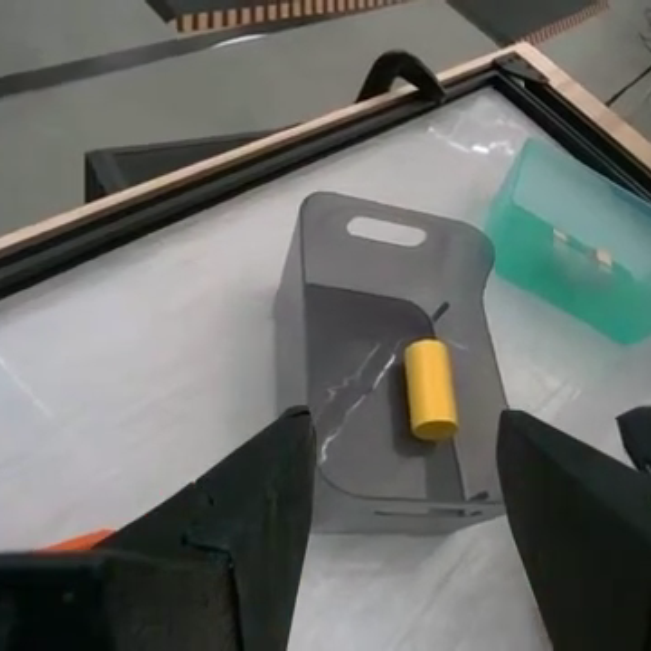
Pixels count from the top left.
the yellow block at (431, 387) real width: 29 mm
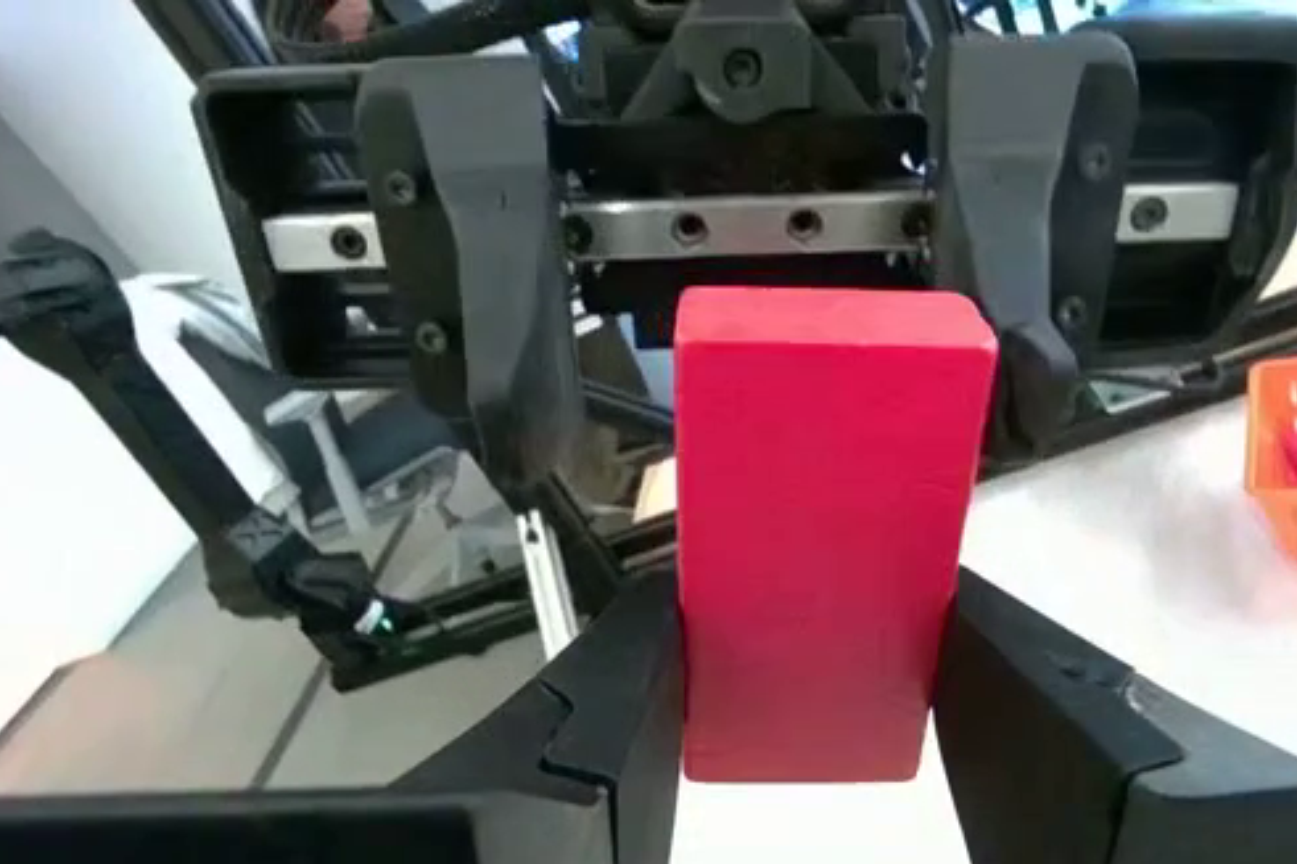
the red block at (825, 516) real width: 30 mm
